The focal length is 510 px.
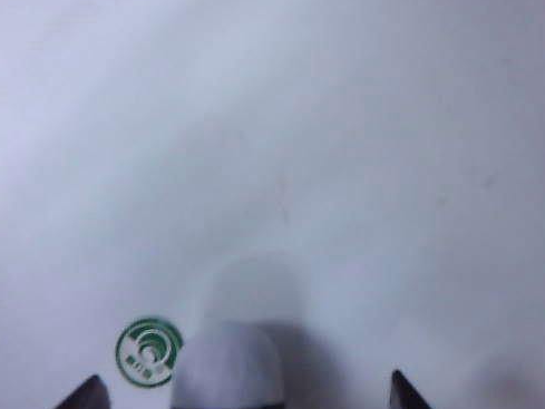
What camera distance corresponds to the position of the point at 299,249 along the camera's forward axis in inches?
5.40

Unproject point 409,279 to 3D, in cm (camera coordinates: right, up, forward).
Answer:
(3.6, -2.0, 13.4)

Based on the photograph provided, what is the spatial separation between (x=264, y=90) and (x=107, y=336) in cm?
7.9

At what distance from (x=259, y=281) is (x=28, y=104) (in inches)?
3.21

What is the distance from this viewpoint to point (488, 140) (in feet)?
0.434

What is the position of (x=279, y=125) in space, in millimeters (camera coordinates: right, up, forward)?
(2, 22, 138)

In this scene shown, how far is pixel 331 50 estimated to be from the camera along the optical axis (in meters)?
0.137

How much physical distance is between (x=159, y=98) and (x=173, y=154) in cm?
1.6

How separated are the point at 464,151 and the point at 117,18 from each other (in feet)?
0.337

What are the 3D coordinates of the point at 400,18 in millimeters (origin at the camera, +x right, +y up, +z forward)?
(35, 51, 135)

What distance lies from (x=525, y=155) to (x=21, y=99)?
0.139 m

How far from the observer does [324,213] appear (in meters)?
0.137

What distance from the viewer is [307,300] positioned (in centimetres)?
13.7

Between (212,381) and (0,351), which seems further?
(0,351)

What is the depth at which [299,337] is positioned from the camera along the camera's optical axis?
0.448 ft

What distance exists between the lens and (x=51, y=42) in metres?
0.145

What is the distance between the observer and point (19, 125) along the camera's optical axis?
146 mm

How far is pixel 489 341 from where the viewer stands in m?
0.132

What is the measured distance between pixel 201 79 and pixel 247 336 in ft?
0.231
